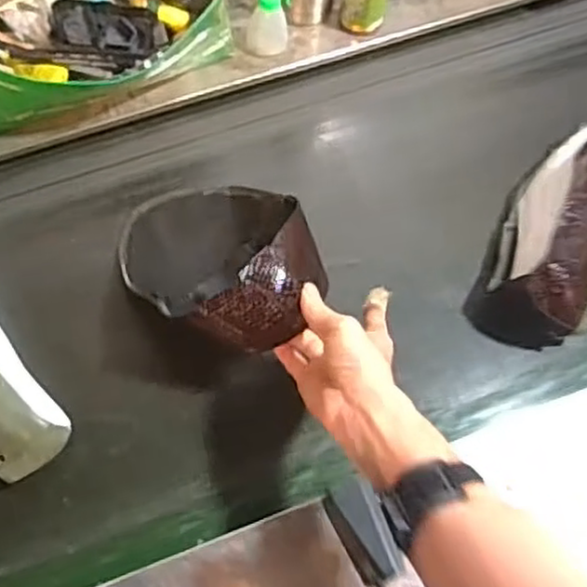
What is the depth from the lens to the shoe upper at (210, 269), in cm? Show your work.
Edges: (120, 273), (326, 273)
Actual size parallel to the image plane ≈ 20.5 cm
Size in the image = 326 − 120 = 206 px
Focal length ≈ 710 px
Depth = focal length × actual size / size in the image = 710 × 20.5 / 206 = 70.7 cm
